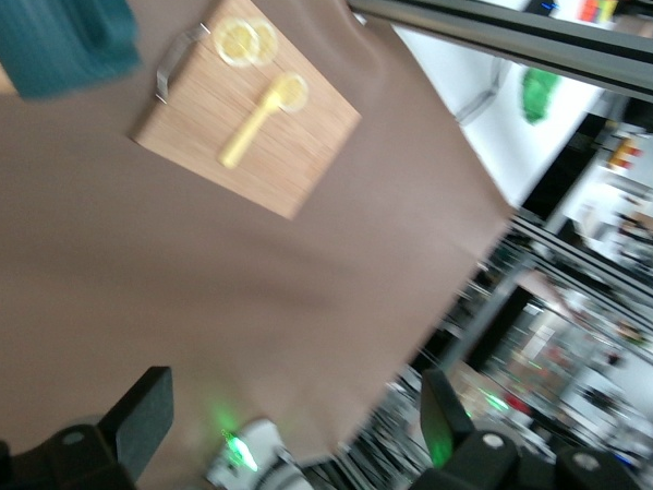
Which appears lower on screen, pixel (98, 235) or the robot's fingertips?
The robot's fingertips.
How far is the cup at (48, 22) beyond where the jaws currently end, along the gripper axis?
Roughly 3.0 inches.
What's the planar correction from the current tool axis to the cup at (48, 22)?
Left: 5.4 inches and up: 6.7 inches.
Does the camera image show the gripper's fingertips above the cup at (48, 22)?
No.
